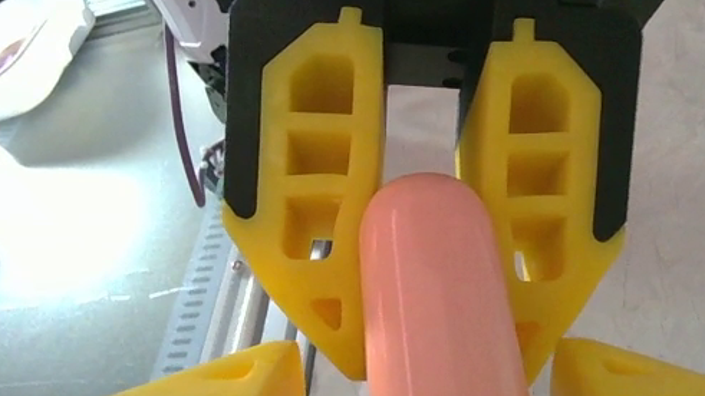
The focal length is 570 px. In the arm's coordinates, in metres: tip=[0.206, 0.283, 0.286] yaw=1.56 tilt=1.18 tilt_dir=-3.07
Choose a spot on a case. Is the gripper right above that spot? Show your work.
Case: pixel (438, 286)
Going straight down, the gripper lands at: (425, 371)
Error right in the image ≈ 0.007 m
Error up in the image ≈ 0.003 m
Image right, in the arm's axes = (cos(yaw), sin(yaw)) = (cos(1.56), sin(1.56)) = (0.011, 1.000)
Image up, in the arm's axes = (-sin(yaw), cos(yaw)) = (-1.000, 0.011)
Move = error right × image right + error up × image up = 0.007 × (0.011, 1.000) + 0.003 × (-1.000, 0.011) = (-0.003, 0.007) m
Target = tip + move = (0.206, 0.283) + (-0.003, 0.007) = (0.203, 0.290) m
Distance to move = √((-0.003)² + 0.007²) = 0.008 m
Lined up (within 0.02 m)? 0.008 < 0.02, so yes
